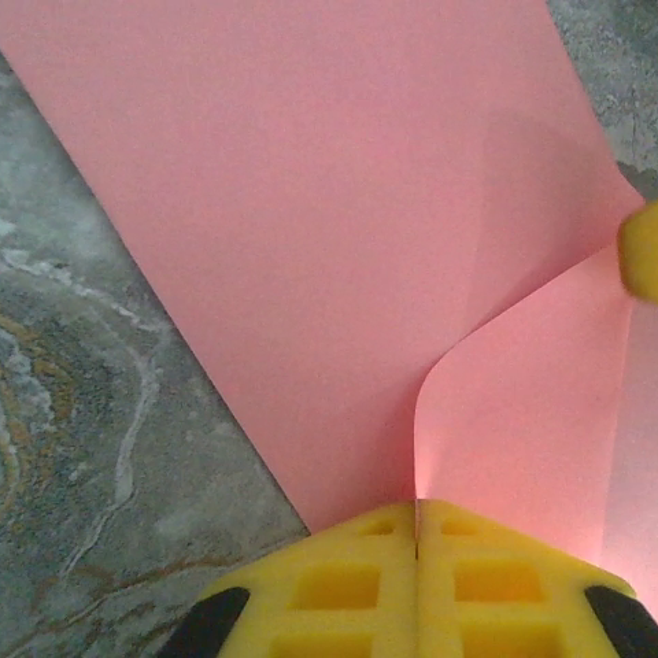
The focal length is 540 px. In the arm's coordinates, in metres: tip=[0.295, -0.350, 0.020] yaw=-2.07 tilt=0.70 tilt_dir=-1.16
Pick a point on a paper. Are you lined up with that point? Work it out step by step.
Paper: at (339, 184)
Going straight down, the gripper lands at: (406, 528)
Gap right in the image ≈ -0.013 m
Gap up in the image ≈ 0.060 m
Image right, in the arm's axes = (cos(yaw), sin(yaw)) = (cos(-2.07), sin(-2.07)) = (-0.479, -0.878)
Image up, in the arm's axes = (-sin(yaw), cos(yaw)) = (0.878, -0.479)
Move = gap right × image right + gap up × image up = -0.013 × (-0.479, -0.878) + 0.060 × (0.878, -0.479) = (0.059, -0.017) m
Target = tip + move = (0.295, -0.350) + (0.059, -0.017) = (0.354, -0.367) m
Length of the move = √(0.059² + (-0.017)²) = 0.061 m
Lined up (within 0.02 m)? 0.061 ≥ 0.02, so no
